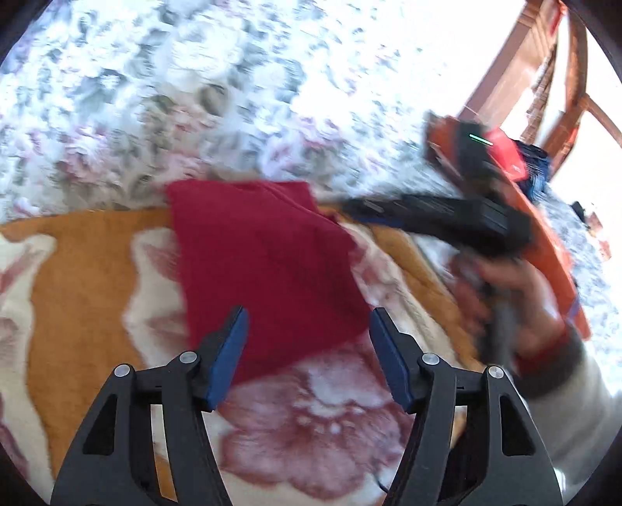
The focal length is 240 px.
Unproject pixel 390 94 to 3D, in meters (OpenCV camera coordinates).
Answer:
(0.166, -0.327, 0.387)

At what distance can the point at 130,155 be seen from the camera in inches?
8.50

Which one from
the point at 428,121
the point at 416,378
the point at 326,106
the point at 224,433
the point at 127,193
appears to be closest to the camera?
the point at 416,378

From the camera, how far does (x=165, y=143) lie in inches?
9.40

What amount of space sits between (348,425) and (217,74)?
41.6 centimetres

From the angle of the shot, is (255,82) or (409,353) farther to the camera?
(255,82)

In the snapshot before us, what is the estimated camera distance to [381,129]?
1.385 ft

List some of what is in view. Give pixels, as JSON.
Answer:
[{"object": "red garment", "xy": [268, 269]}]

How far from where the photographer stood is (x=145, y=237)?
25.0cm

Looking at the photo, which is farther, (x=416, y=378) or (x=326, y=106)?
(x=326, y=106)

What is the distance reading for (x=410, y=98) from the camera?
41.3 cm

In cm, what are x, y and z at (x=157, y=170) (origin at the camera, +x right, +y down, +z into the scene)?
(-19.5, -11.0, 25.1)

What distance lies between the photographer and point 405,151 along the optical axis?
1.573 ft

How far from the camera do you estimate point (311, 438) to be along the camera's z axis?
0.486 feet

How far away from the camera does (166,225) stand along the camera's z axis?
0.277 metres

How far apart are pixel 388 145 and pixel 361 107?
109 mm

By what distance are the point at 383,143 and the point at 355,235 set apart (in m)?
0.211

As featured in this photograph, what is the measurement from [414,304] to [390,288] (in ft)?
0.152
